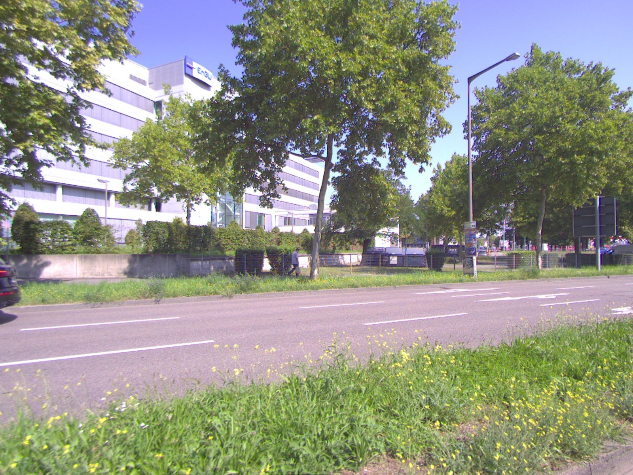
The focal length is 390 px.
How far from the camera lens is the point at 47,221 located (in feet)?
63.0

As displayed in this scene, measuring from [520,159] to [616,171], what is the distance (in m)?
5.66

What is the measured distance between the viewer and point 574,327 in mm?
5315

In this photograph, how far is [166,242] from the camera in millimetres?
23145

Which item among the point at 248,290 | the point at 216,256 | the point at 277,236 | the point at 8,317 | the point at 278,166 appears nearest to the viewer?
the point at 8,317

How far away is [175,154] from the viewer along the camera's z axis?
31285mm

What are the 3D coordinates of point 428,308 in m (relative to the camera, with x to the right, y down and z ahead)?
(2.70, 1.65, 9.46)

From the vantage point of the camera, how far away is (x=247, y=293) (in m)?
12.8

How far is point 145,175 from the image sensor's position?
124ft

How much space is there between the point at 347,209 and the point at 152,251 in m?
11.3

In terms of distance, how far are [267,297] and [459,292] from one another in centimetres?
643

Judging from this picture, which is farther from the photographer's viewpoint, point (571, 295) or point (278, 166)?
point (278, 166)

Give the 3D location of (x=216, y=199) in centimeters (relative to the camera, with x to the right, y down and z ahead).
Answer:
(-1035, -381, 4010)

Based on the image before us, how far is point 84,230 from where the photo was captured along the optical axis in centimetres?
2003

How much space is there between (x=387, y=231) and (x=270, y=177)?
20.0 metres

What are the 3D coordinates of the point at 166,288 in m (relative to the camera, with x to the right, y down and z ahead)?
(-4.65, 1.53, 11.96)

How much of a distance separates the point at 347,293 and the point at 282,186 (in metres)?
7.29

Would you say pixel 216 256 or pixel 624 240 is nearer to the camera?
pixel 216 256

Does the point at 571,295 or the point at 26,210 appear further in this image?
the point at 26,210

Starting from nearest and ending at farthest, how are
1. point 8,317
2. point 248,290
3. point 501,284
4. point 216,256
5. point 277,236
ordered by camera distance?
point 8,317
point 248,290
point 501,284
point 216,256
point 277,236

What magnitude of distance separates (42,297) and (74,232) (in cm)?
1127

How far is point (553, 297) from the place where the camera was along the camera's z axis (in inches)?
458

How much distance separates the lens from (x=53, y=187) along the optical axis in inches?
1885
